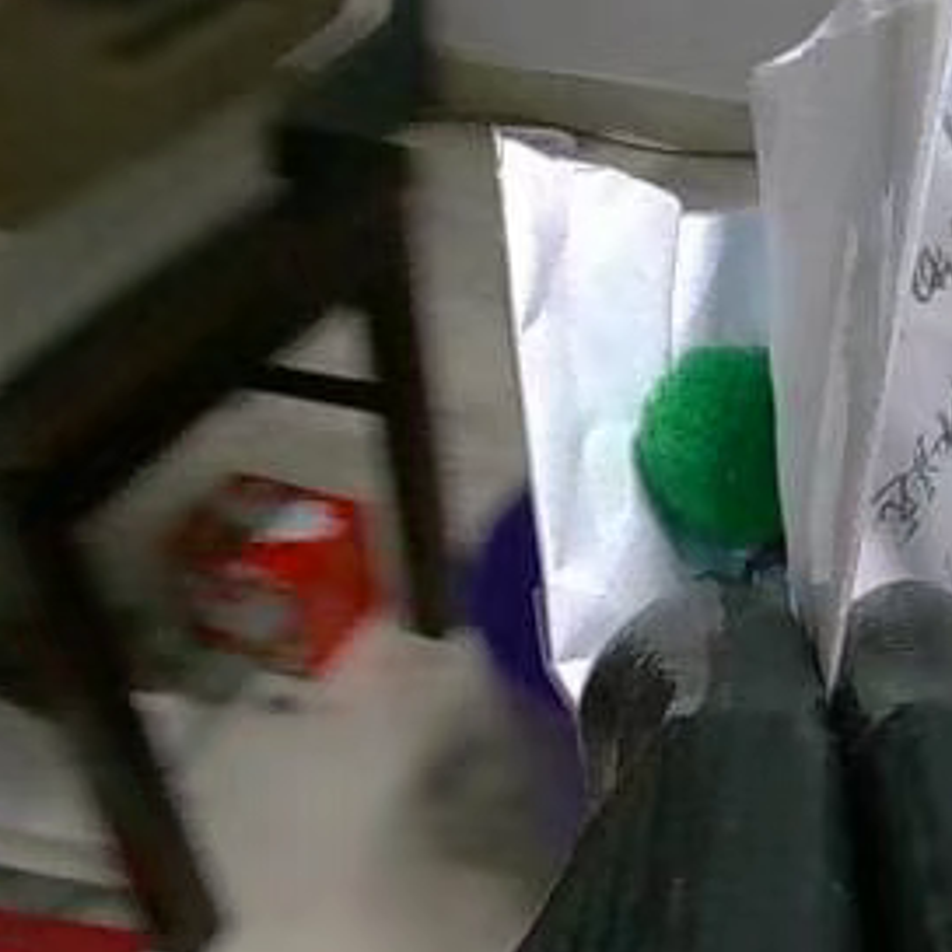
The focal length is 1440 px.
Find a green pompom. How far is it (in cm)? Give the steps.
Position in the image: (708, 414)
Endpoints: (698, 347), (713, 546)
Size in pixels = sqrt((713 - 698)**2 + (546 - 347)**2) = 200 px
Real size ~ 1.7 cm
Distance from the camera = focal length * real size / size in pixels = 1440 * 1.7 / 200 = 12.2 cm
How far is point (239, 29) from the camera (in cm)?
79.1
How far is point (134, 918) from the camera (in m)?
1.011
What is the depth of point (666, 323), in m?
0.130
